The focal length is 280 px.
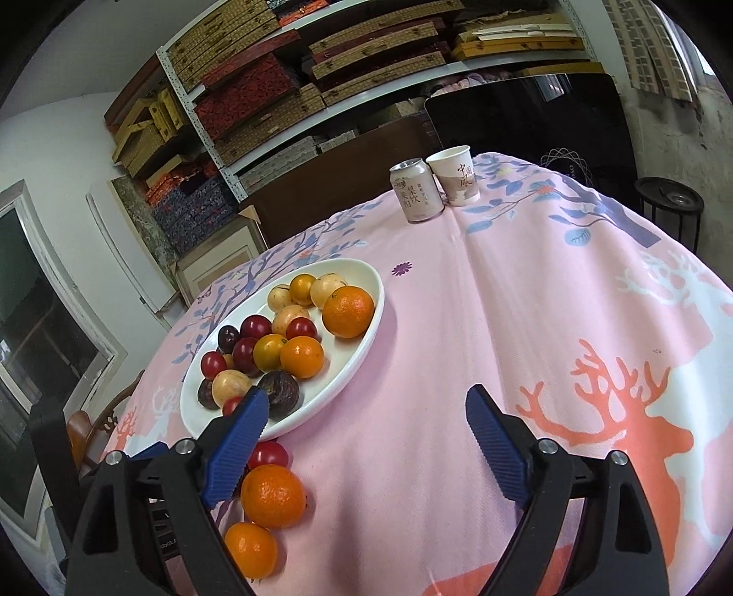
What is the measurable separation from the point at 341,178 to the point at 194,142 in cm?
102.4

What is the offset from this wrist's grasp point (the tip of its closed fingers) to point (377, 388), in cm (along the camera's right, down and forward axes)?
(0.6, 2.1, 8.0)

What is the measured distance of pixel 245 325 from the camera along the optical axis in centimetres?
29.4

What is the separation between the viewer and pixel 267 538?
0.12m

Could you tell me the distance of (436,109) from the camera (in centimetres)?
82.0

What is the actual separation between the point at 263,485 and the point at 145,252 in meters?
1.65

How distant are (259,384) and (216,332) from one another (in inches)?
6.71

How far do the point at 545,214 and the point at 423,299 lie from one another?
173mm

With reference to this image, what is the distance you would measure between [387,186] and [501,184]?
78.3 centimetres

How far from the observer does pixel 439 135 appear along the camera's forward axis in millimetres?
877

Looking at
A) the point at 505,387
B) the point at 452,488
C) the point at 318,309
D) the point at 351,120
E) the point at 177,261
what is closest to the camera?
the point at 452,488

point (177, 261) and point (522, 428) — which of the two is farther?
point (177, 261)

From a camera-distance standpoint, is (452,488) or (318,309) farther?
(318,309)

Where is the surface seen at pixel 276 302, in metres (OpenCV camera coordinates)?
(-0.114, -0.013, 0.339)

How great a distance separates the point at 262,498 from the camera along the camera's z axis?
13.1 cm

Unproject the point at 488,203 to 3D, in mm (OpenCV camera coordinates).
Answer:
(170, -155, 355)

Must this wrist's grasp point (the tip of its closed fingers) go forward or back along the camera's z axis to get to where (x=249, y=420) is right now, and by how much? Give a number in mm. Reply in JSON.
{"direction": "back", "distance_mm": 35}

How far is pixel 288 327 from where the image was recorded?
26.3 cm

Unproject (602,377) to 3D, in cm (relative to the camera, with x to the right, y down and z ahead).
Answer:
(14.0, 3.9, 12.3)

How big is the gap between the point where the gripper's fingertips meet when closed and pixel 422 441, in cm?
6.0

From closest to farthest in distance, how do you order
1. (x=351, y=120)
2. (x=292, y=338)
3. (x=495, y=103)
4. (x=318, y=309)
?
(x=292, y=338), (x=318, y=309), (x=495, y=103), (x=351, y=120)

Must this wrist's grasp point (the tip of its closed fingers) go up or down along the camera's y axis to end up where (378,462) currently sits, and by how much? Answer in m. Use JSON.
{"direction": "down", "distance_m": 0.058}

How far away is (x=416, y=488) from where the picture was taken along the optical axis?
0.14 m

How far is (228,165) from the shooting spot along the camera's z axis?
1056 mm

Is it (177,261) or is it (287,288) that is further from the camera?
(177,261)

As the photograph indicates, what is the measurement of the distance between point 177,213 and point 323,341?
1541mm

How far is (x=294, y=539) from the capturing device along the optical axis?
0.440 ft
